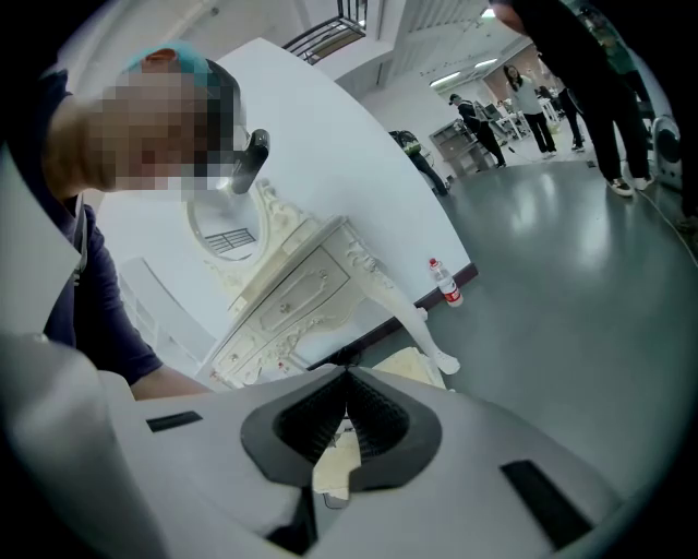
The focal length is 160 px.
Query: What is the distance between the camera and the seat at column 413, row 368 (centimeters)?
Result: About 33.5 cm.
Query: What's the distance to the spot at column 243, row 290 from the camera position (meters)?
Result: About 0.775 m.
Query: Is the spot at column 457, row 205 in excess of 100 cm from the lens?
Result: Yep.
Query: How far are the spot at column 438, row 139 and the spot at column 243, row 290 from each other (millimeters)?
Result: About 4311 mm.
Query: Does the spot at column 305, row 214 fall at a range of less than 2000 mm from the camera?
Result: Yep.
